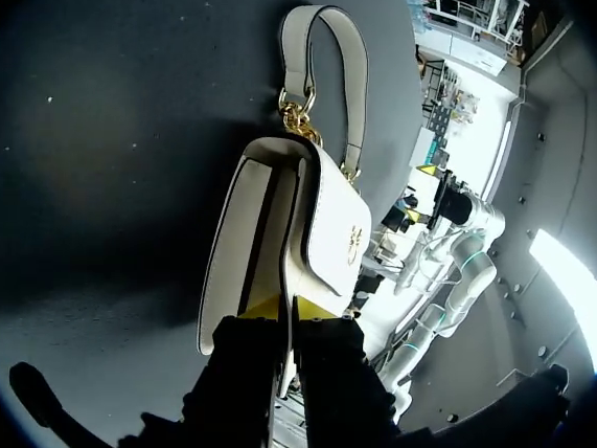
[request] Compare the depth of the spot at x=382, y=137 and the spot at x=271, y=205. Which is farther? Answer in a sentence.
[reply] The more distant is the spot at x=382, y=137.
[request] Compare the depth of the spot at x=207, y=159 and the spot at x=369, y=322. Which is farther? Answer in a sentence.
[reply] The more distant is the spot at x=369, y=322.
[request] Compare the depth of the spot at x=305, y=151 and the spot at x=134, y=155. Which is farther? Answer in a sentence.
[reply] The more distant is the spot at x=305, y=151.
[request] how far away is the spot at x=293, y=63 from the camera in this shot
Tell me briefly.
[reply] Depth: 10.3 centimeters.
